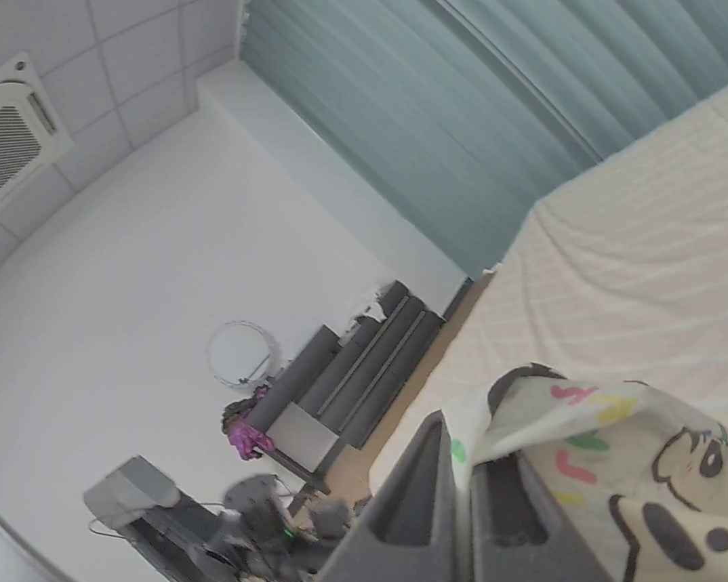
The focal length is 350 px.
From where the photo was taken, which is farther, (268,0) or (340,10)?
(268,0)

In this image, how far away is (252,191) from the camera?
2918 mm

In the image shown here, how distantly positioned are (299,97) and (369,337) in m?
1.982

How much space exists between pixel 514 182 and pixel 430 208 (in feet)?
2.681

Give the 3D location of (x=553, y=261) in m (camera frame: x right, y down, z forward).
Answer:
(0.610, -0.083, 1.025)

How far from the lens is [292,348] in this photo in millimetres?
2802

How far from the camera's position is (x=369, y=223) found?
110.90 inches

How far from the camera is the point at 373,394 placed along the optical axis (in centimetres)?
253.5

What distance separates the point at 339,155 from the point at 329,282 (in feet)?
3.493

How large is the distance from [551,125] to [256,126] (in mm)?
2304

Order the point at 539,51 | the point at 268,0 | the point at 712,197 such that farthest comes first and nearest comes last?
the point at 268,0 > the point at 539,51 > the point at 712,197

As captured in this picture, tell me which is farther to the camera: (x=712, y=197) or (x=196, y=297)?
(x=196, y=297)

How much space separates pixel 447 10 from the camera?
4.356ft

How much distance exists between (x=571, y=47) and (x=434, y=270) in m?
2.017

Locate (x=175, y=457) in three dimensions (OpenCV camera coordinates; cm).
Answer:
(-142.9, 124.6, 247.3)

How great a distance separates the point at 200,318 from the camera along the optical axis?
8.829ft

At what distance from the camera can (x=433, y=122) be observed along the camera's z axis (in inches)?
76.34

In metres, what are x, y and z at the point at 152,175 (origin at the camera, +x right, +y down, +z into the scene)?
(-1.845, -0.888, 2.756)

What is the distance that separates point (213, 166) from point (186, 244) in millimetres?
705

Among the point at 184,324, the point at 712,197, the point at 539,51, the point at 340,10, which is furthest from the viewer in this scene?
the point at 184,324

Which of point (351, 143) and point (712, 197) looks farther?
point (351, 143)

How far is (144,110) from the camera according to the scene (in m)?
2.457

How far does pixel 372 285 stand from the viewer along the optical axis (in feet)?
9.852
